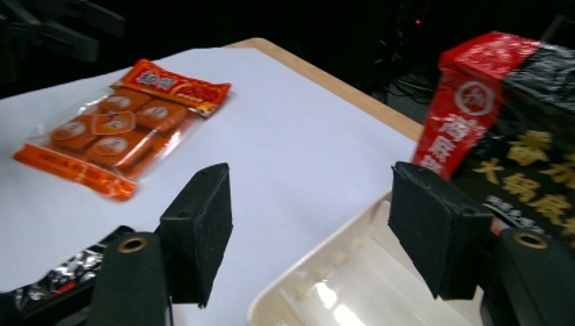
- Compared with the surface at (266, 269), is the surface at (65, 21) closer to the camera?
a: No
b: Yes
- a
- Find the distance between the surface at (21, 192) and the surface at (266, 269).
a: 29.5 cm
b: 14.1 cm
- a
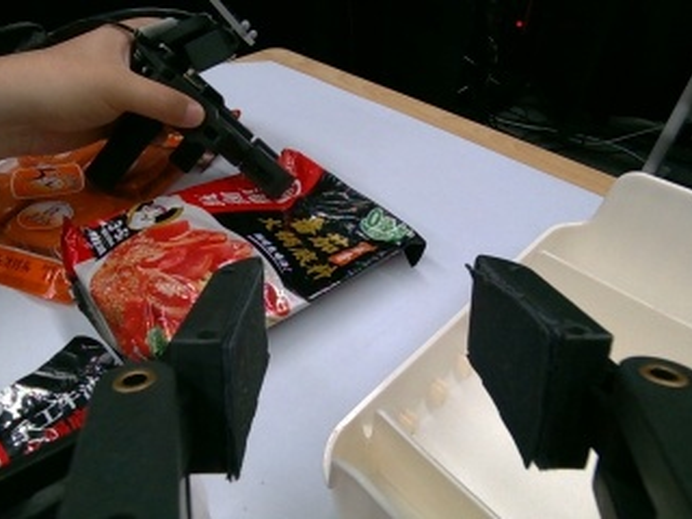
- Compared with the surface at (314, 453), is the surface at (375, 437) closer to the camera?
a: No
b: Yes
- b
- Find the distance between the surface at (50, 219) and the surface at (375, 437).
a: 27.8 cm
b: 10.8 cm
c: 6.7 cm
d: 17.3 cm
- a
